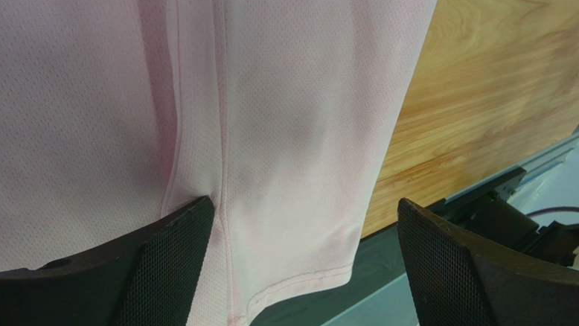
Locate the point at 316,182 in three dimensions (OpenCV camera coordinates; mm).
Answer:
(16, 11, 185)

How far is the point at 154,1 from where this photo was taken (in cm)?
9.7

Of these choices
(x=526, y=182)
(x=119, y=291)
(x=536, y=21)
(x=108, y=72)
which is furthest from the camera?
(x=526, y=182)

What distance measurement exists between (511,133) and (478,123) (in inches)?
3.64

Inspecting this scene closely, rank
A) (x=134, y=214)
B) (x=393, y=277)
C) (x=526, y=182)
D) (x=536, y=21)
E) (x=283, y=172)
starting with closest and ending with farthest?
(x=134, y=214)
(x=283, y=172)
(x=536, y=21)
(x=393, y=277)
(x=526, y=182)

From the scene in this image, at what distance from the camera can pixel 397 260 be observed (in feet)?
1.15

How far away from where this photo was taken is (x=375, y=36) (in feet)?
0.48

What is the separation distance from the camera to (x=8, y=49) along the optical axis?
8.7 cm

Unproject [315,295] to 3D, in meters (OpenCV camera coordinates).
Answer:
(0.023, 0.116, 0.279)

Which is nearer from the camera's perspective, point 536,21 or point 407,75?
point 407,75

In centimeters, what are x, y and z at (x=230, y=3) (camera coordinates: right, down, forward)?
(-1.9, -5.3, 10.7)

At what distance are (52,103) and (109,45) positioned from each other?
24 millimetres

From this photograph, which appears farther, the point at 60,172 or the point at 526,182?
the point at 526,182

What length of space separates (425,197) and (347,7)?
219 mm

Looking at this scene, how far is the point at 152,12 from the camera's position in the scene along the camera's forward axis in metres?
0.10

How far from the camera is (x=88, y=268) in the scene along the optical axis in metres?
0.07

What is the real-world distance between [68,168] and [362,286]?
29.8 cm

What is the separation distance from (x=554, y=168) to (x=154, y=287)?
0.64 meters

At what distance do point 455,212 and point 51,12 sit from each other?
0.37 meters

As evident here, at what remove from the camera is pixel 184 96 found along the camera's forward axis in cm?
11.5

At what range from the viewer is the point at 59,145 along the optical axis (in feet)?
0.35

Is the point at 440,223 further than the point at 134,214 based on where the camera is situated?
No

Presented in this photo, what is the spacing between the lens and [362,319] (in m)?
0.41
